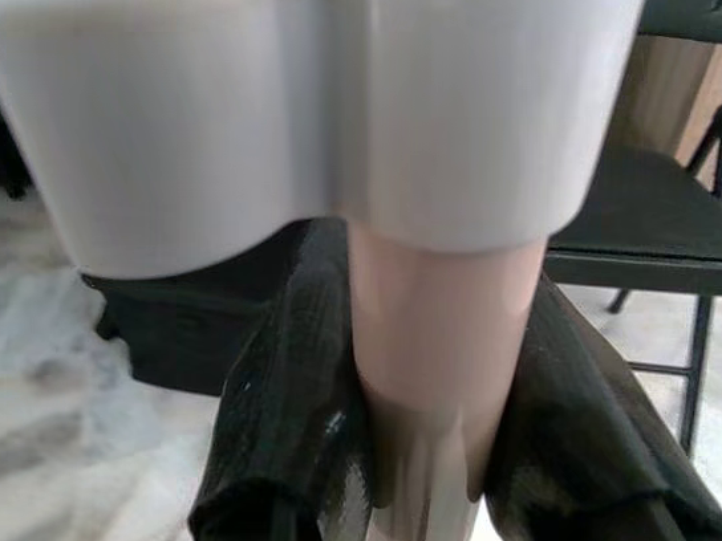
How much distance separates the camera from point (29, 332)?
964 mm

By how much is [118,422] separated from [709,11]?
104.0 centimetres

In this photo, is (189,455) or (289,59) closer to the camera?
(289,59)

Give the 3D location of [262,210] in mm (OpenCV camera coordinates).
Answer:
(-13, -8, 72)

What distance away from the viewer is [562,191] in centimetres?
6.9

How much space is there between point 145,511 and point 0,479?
0.23 meters

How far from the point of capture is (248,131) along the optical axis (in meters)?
0.07

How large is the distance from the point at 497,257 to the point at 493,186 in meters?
0.01

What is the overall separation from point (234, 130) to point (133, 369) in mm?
892

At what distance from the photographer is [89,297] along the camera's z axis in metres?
1.04

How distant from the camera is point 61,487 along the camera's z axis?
74.4 cm

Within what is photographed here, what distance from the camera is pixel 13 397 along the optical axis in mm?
853

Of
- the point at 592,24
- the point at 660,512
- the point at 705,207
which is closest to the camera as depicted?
the point at 592,24

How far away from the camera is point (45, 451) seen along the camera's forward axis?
784mm

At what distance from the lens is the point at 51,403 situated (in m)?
0.84

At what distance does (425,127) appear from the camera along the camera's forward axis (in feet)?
0.21

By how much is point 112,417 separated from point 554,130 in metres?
0.90

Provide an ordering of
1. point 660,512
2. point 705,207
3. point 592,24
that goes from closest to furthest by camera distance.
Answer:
1. point 592,24
2. point 660,512
3. point 705,207

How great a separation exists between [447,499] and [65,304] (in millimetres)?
1122

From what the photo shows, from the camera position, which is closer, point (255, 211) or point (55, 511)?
point (255, 211)

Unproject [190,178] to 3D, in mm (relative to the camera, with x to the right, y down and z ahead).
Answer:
(-21, -12, 66)

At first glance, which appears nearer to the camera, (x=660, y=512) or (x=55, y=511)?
(x=660, y=512)

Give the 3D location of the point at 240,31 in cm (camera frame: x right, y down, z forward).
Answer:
(-1.4, -2.7, 6.0)
